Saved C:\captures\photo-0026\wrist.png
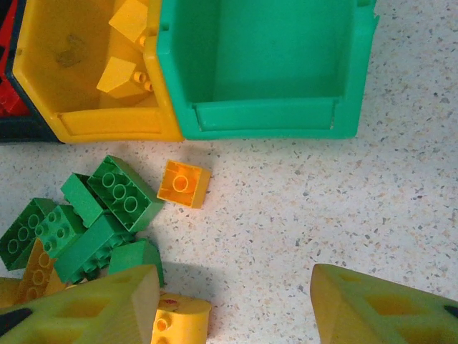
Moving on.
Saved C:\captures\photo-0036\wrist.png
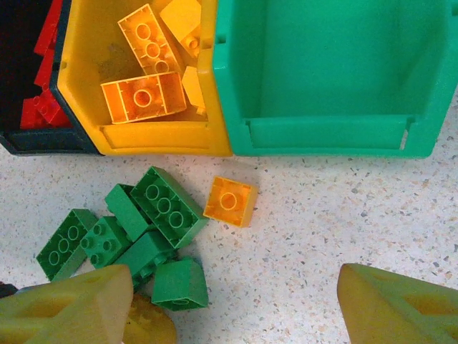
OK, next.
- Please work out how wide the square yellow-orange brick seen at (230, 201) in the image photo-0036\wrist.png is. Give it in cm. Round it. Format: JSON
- {"value_cm": 3}
